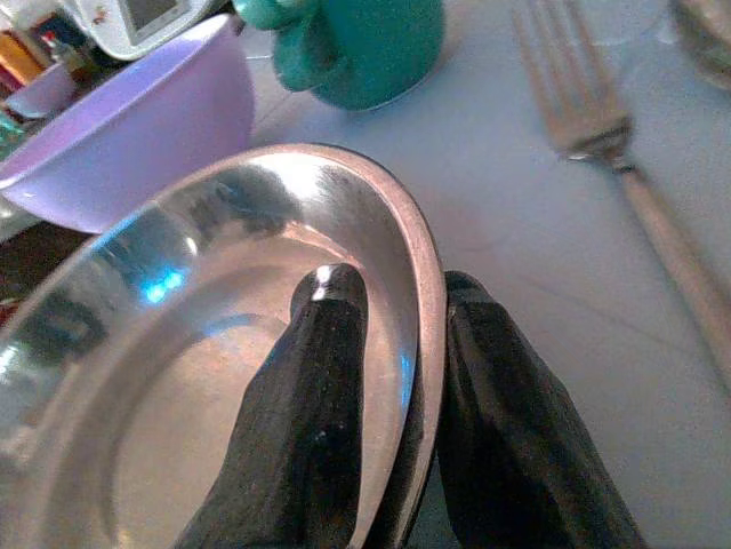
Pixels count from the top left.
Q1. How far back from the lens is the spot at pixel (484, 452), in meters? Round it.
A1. Looks like 0.06 m.

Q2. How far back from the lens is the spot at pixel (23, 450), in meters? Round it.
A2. Looks like 0.15 m.

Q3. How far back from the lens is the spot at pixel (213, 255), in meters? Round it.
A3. Looks like 0.18 m.

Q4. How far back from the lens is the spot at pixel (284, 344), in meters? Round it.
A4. Looks like 0.07 m.

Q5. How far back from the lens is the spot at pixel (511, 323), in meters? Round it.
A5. Looks like 0.08 m.

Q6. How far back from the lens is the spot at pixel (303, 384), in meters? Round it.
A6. Looks like 0.06 m.

